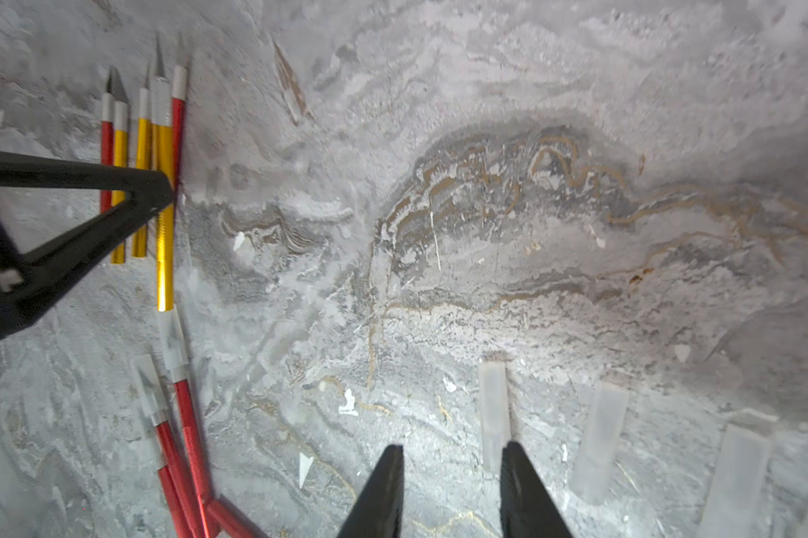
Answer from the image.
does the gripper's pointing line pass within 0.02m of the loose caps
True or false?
False.
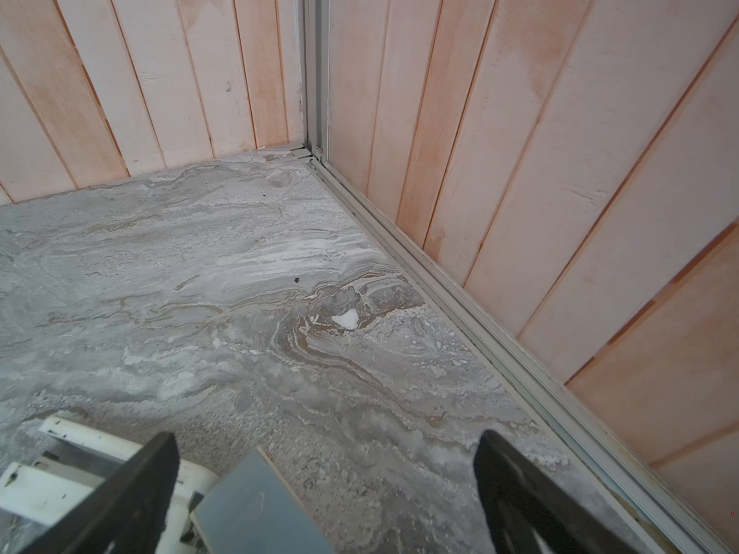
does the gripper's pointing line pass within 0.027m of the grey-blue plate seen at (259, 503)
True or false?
False.
